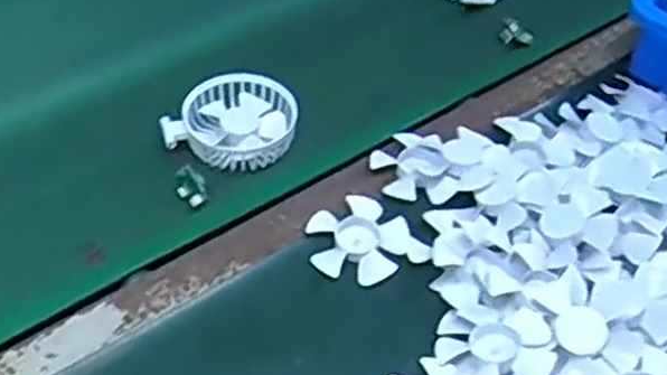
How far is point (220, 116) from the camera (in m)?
0.663
